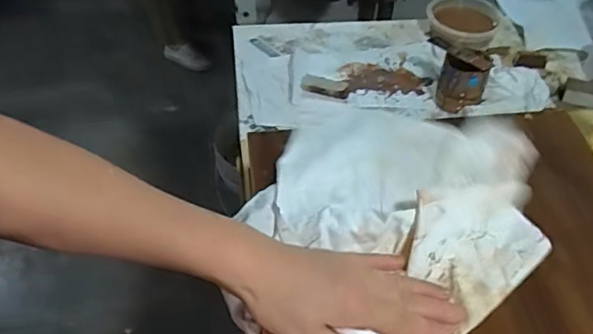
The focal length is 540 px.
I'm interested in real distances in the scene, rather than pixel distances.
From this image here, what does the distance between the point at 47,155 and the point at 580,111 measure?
722 mm

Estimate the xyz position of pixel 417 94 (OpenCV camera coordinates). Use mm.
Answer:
(184, -110, 813)

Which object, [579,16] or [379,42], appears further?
[579,16]

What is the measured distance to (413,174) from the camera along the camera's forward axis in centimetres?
52.2

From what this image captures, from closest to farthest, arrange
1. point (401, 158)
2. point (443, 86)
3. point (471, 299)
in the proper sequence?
point (471, 299)
point (401, 158)
point (443, 86)

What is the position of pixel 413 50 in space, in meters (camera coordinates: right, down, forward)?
(0.192, -0.190, 0.884)

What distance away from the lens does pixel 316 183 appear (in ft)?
1.65

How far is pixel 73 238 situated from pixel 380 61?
2.025 ft

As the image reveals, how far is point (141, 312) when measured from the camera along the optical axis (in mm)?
1482

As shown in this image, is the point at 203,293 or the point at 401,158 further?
the point at 203,293

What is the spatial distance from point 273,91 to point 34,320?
104.8 cm

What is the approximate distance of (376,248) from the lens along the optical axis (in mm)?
449

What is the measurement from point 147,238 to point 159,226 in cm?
1.1

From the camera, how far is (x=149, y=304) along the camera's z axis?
4.854ft

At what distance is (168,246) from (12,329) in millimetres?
1334

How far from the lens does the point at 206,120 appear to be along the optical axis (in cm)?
218.5

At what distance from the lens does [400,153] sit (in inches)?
20.88

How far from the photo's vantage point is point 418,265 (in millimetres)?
428

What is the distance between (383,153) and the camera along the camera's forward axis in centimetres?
52.9

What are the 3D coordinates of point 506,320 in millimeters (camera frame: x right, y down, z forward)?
(183, 133, 454)

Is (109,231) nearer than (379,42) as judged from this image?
Yes

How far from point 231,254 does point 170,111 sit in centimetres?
187.8

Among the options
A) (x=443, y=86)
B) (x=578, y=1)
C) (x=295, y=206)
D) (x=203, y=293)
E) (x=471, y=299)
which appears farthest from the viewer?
(x=203, y=293)
